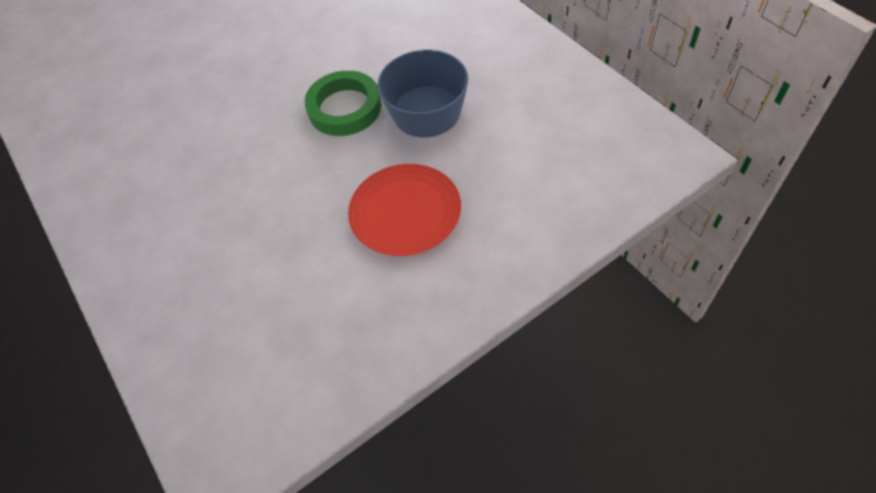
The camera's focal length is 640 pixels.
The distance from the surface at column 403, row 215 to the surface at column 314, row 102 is 236 mm.
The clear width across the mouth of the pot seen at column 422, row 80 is 120 mm.
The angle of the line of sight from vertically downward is 33°.
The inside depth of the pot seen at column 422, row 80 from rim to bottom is 56 mm.
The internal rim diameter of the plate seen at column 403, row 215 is 145 mm.
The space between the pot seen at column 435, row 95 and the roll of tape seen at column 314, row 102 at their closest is 13 mm.
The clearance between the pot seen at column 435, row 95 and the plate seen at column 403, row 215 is 53 mm.
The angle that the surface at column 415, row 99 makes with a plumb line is 90°.
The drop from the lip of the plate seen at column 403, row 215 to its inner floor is 8 mm.
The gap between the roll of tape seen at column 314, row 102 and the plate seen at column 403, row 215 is 88 mm.
